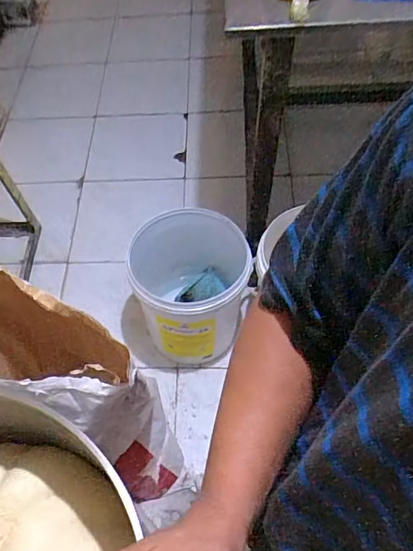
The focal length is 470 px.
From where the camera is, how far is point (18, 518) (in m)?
0.553

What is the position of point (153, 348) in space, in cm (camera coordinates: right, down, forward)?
(-17.2, 23.7, 148.9)

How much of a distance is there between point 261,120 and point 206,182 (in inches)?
35.11

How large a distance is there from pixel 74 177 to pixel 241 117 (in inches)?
29.59

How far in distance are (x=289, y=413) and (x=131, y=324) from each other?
1.227 m

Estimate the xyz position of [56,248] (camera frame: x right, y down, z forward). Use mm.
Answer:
(-573, -100, 1777)

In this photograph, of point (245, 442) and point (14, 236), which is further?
point (14, 236)

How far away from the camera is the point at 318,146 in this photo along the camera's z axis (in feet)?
3.829

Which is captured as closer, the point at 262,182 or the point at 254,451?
the point at 254,451

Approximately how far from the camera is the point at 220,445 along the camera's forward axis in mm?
326

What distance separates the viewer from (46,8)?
7.799ft

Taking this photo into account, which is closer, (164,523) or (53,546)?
(53,546)

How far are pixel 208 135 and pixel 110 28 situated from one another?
99.4cm

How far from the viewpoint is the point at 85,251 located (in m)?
1.872

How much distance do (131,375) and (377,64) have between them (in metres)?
0.752

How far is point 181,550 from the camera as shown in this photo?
0.259m

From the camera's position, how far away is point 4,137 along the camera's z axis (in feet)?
6.960

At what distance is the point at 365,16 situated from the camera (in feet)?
2.752

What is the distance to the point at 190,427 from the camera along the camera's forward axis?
134.1cm

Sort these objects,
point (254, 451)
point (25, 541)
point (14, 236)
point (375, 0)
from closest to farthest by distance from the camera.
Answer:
point (254, 451) → point (25, 541) → point (375, 0) → point (14, 236)

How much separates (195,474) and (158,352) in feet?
1.327

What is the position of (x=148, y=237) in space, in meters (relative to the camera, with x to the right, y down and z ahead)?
(-0.162, -0.101, 1.302)

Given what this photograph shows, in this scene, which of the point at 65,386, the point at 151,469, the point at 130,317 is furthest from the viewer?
the point at 130,317
